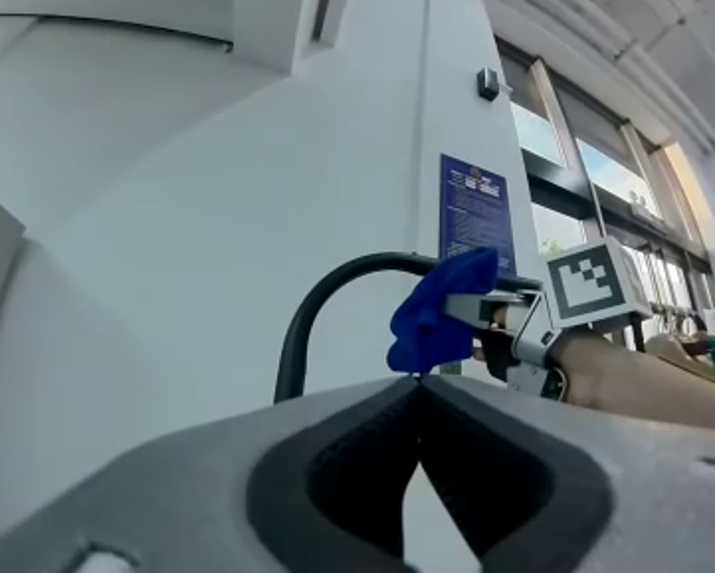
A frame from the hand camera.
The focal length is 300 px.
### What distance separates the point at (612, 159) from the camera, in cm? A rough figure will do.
227 cm

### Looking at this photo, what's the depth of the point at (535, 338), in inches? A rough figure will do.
8 in

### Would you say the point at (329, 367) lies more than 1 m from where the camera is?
no

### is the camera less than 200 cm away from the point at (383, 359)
yes

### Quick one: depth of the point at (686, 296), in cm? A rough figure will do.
196 cm

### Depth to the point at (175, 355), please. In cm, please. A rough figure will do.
65 cm

